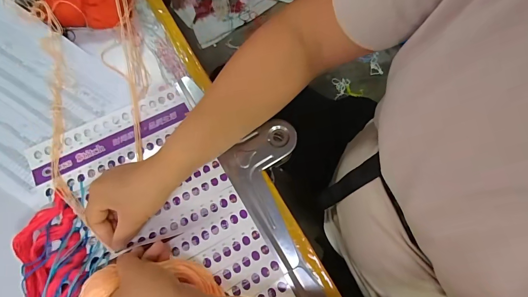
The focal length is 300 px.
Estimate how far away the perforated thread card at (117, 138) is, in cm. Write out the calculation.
Edges: (32, 178), (188, 108)
Physical size ≈ 23.5 cm
Apparent size = √((188 − 32)² + (178 − 108)²) = 171 px
Depth = focal length × physical size ÷ apparent size = 300 × 23.5 ÷ 171 = 41.2 cm
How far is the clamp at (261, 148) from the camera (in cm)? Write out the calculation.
Edges: (239, 167), (294, 127)
Physical size ≈ 9.1 cm
Apparent size = √((294 − 239)² + (167 − 127)²) = 68 px
Depth = focal length × physical size ÷ apparent size = 300 × 9.1 ÷ 68 = 40.1 cm
